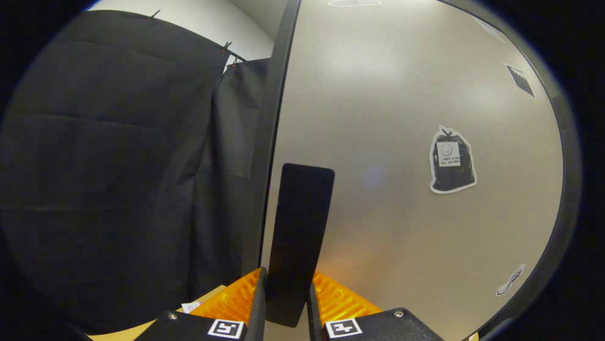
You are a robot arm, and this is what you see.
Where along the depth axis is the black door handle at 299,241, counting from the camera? 4.2 in.
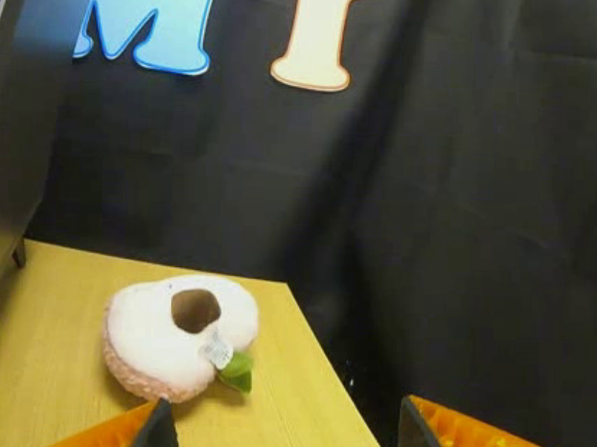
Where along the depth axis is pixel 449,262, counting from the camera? 33.2 in.
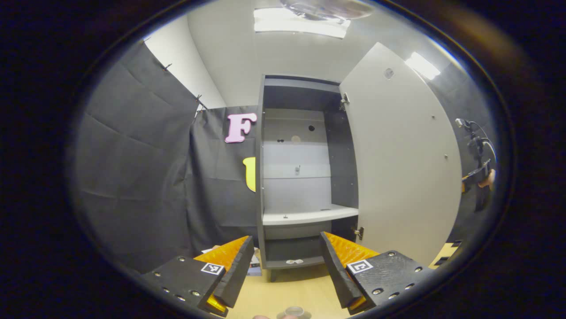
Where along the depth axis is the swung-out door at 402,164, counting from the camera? 10.9 in.
